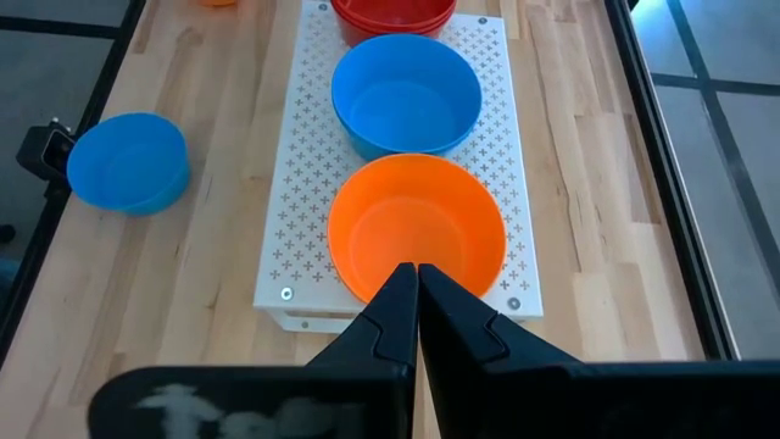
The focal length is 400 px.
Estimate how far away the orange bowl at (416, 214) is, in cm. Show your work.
True size ≈ 11.5 cm
Opposite edges: (329, 231), (501, 221)
Size in pixels = √((501 - 329)² + (231 - 221)²) = 172 px
Distance from the camera = focal length × true size / size in pixels = 400 × 11.5 / 172 = 26.7 cm
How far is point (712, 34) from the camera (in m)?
1.930
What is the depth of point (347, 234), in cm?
27.7
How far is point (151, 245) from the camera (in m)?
0.432
